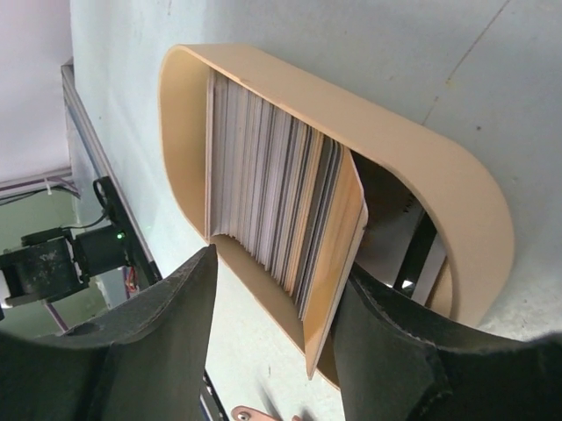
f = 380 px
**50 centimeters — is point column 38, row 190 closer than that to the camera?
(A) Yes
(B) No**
B

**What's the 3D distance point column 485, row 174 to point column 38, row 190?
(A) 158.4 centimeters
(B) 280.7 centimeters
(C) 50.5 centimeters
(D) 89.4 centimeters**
D

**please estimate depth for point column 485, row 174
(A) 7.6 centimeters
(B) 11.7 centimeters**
B

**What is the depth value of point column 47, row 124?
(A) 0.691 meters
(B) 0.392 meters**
A

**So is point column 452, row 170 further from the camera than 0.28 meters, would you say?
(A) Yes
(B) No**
B

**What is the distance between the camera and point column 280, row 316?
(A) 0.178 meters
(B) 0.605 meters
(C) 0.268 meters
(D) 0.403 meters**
A

